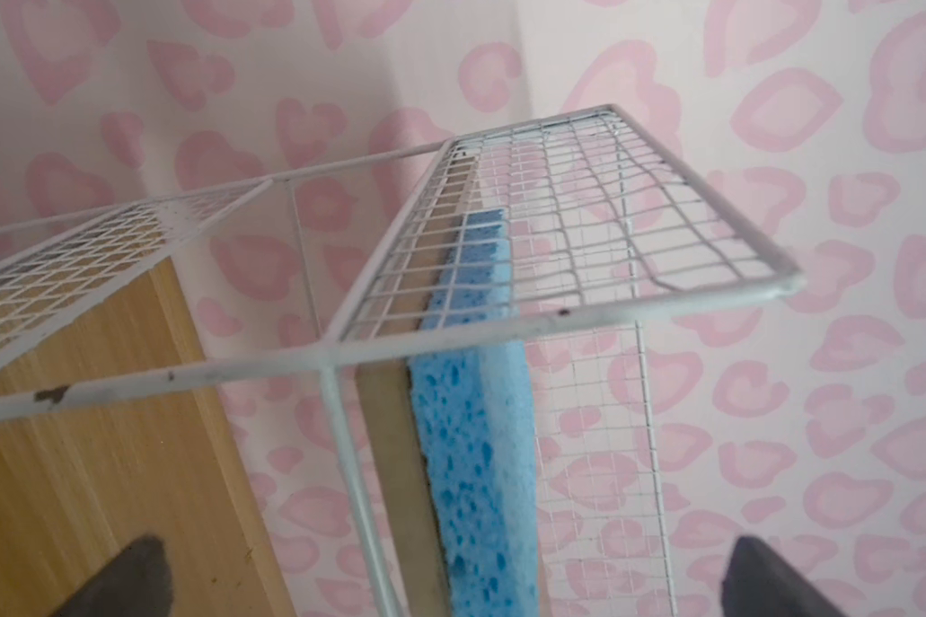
### How close are the fingertips to the blue sponge seen at [472, 480], distance-wise? [m] A rough figure will do. Return JSON.
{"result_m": 0.02}

